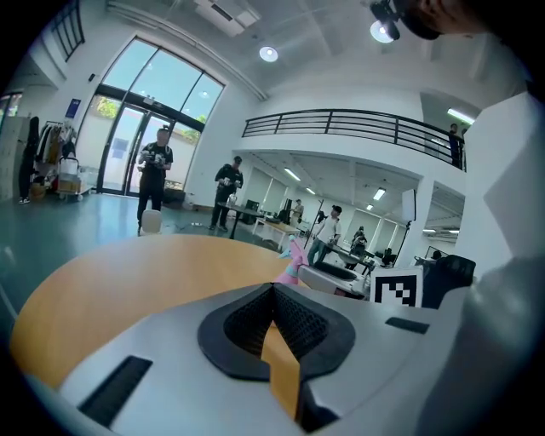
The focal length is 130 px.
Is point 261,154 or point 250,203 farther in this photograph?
point 250,203

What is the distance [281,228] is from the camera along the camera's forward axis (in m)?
2.526

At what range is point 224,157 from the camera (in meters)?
3.176

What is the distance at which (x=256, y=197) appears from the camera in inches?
180.40

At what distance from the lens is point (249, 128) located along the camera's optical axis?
3.073m

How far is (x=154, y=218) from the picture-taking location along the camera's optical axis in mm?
760

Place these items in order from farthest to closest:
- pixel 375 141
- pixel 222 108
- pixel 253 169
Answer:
pixel 253 169, pixel 222 108, pixel 375 141

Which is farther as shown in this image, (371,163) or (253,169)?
(253,169)

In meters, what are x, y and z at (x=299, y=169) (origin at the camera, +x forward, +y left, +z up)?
(3.522, -0.811, 1.539)

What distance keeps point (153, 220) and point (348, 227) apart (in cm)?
514.8

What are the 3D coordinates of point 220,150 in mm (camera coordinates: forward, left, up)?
(3020, 1330, 1903)

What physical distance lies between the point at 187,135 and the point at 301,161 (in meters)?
2.860

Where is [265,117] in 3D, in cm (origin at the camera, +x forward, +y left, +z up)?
(274.1, 15.3, 264.9)

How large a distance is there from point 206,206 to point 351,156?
3484 millimetres

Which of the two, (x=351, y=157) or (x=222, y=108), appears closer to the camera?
(x=351, y=157)

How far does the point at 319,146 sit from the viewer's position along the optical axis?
1.914 metres

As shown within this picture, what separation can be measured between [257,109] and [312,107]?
69.88 inches

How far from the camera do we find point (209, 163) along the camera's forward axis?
9.647 ft

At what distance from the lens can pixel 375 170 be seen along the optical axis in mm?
1878

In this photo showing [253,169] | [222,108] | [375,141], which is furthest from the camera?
[253,169]

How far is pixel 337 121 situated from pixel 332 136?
0.454m

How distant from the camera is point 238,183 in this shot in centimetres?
218.7

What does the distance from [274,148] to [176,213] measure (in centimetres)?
247.5
